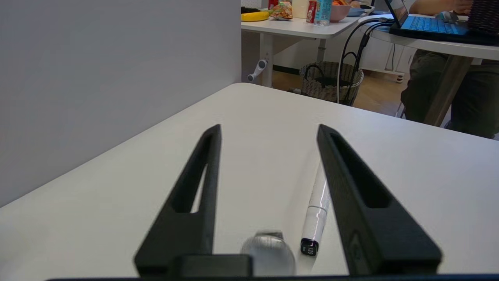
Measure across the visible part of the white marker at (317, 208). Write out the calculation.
Actual size ≈ 1.6 cm
Endpoints: (308, 207), (327, 211)
Apparent size = √((327 − 308)² + (211 − 207)²) = 19 px
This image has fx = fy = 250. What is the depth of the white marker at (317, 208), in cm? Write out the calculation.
Depth = focal length × actual size / apparent size = 250 × 1.6 / 19 = 21.1 cm
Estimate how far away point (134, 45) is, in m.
0.30
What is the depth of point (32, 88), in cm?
22.7
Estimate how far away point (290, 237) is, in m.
0.21
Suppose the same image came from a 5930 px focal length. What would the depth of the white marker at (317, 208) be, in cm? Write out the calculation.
Depth = focal length × actual size / apparent size = 5930 × 1.6 / 19 = 499.4 cm
